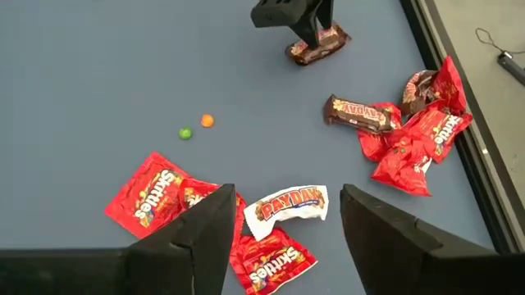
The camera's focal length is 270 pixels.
<question>If you push the brown wrapper near (x=418, y=95) sideways from its left side, as seen from the camera, does it move away from the gripper or toward the gripper?</question>
<answer>away from the gripper</answer>
<question>The brown candy bar near (x=358, y=115) would fall on which page of a book spread, left or right, if the image is printed mirrored?</question>
<answer>left</answer>
<question>If a tool sits on the left side of the brown candy bar near (x=358, y=115) in the camera's view and pushes it sideways, will the brown candy bar near (x=358, y=115) move away from the gripper?</question>
<answer>yes</answer>
